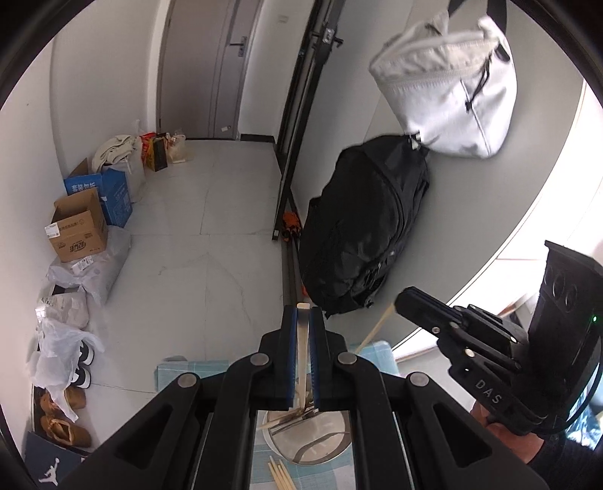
The picture puts the spot at pixel (271, 285) at a depth of 100.1cm.
Seen from the camera, the spot at pixel (206, 123) lies at a depth of 187.1cm.
For the spot at pixel (145, 387) versus the spot at pixel (392, 193), closer to the camera is the spot at pixel (392, 193).
Between the spot at pixel (244, 321) and the spot at pixel (265, 120), the one that comes first in depth is the spot at pixel (244, 321).
